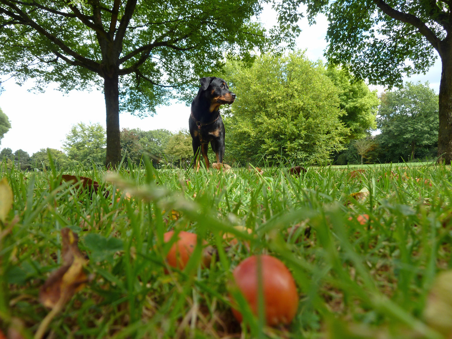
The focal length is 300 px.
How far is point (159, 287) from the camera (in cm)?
82.4
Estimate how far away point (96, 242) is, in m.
0.85
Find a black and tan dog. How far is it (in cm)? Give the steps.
Position in the image: (209, 119)
Endpoints: (205, 167), (214, 76)
Size in the image = √((214 - 205)² + (167 - 76)²) = 91 px
Real size ≈ 76.0 cm
Depth = focal length × real size / size in the image = 300 × 76.0 / 91 = 250.5 cm
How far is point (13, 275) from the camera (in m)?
0.81
